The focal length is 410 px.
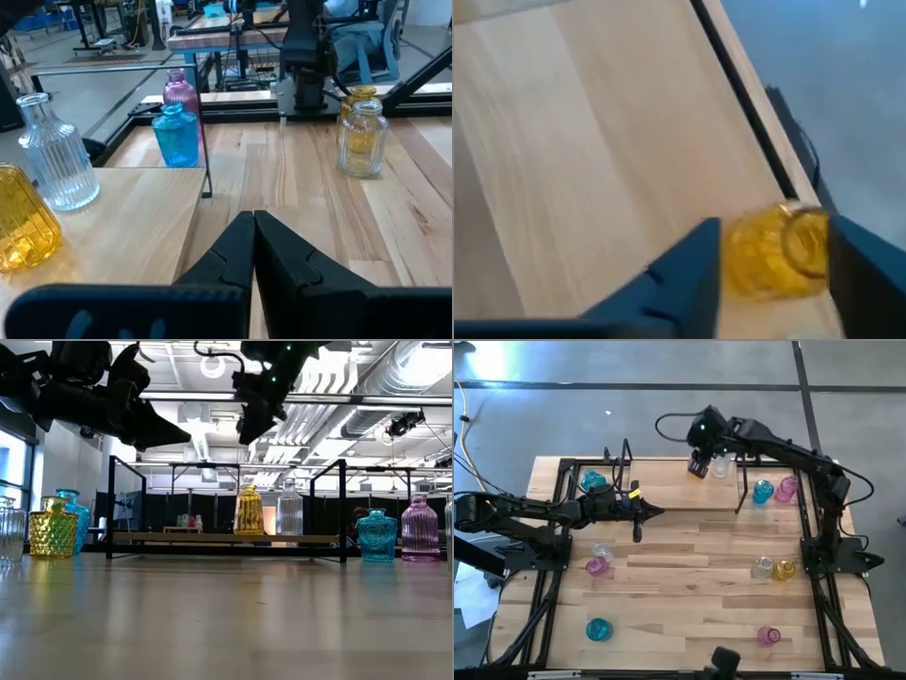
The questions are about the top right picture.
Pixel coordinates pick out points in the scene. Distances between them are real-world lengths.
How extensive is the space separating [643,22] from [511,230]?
0.19 metres

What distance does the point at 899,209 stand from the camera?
4.111 feet

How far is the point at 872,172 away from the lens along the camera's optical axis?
128.4cm

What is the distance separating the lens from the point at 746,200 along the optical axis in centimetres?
30.6

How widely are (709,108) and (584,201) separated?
0.12m

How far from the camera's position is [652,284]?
6.9 centimetres

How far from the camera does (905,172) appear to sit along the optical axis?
4.245ft

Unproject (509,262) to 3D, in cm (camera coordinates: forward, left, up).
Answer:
(28.3, 10.9, -6.0)

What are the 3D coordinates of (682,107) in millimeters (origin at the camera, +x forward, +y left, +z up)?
(323, -3, 49)

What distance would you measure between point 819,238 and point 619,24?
0.24 meters

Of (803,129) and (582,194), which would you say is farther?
(803,129)

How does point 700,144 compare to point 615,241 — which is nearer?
point 615,241

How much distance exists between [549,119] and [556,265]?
10.5cm

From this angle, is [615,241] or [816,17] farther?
[816,17]

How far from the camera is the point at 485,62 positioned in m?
0.32

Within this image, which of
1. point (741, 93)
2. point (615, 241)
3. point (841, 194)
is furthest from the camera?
point (841, 194)

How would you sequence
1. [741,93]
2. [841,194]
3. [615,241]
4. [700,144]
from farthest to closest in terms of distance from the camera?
[841,194] > [741,93] > [700,144] > [615,241]

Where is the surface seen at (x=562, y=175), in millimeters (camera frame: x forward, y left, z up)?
(301, 81, -4)

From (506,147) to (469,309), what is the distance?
0.396 feet

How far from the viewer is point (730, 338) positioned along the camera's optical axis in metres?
0.28

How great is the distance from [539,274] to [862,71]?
1.41 meters

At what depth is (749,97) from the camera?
0.36 m

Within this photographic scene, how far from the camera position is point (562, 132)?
0.31m
